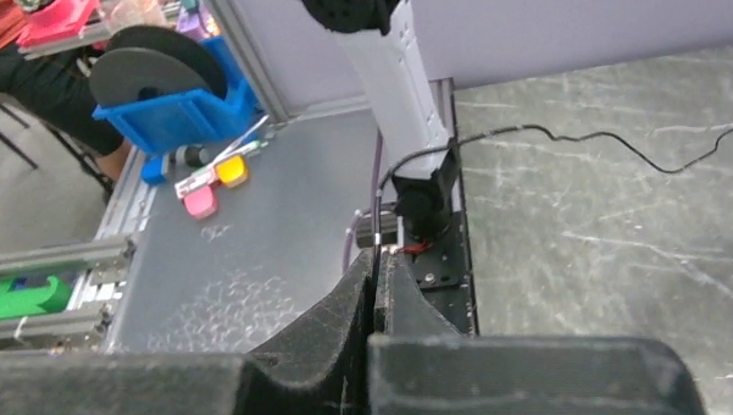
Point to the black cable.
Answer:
(670, 171)

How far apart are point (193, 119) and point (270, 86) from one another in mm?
135

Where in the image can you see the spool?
(149, 81)

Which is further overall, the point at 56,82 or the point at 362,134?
the point at 56,82

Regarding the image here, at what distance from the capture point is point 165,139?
923mm

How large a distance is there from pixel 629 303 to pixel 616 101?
0.334m

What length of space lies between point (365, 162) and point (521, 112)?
0.256m

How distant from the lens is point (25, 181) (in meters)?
2.360

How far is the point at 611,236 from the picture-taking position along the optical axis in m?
0.644

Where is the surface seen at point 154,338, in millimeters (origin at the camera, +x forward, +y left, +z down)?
(734, 283, 175)

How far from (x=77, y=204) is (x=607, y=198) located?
2.063m

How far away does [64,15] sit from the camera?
1.319 m

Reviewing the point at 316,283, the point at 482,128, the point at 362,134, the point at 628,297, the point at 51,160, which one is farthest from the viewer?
the point at 51,160

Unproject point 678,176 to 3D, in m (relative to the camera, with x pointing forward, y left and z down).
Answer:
(0.666, -0.412, -0.041)

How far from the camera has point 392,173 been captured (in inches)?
23.68

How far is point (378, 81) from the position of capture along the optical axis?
1.632 feet

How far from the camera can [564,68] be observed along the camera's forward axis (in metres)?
0.845

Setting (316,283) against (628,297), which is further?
(316,283)

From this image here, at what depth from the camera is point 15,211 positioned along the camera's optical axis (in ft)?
7.334
